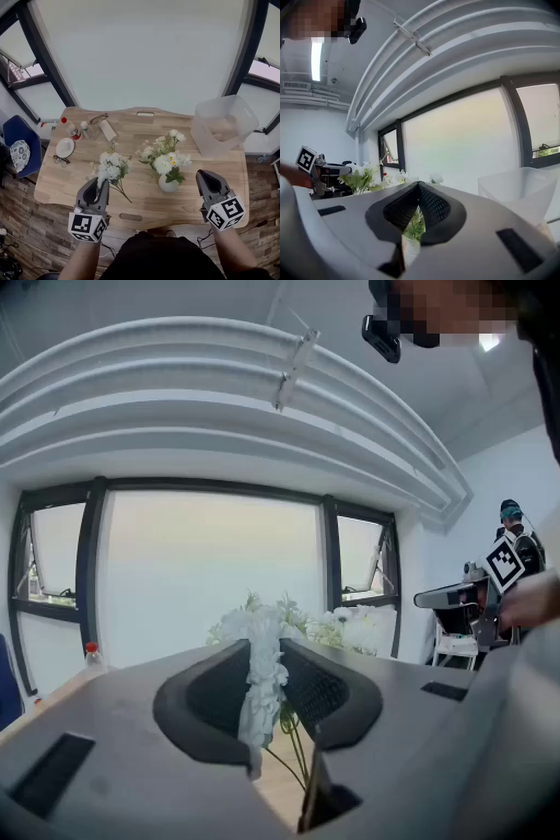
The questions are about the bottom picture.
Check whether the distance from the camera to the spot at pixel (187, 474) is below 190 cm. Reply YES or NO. YES.
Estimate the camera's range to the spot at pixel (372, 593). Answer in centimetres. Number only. 171
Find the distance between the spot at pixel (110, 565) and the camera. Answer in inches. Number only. 28
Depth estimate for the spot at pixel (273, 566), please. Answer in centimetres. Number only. 112
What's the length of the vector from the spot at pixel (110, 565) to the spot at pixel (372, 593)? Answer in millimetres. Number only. 2299
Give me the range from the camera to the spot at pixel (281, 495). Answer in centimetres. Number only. 112
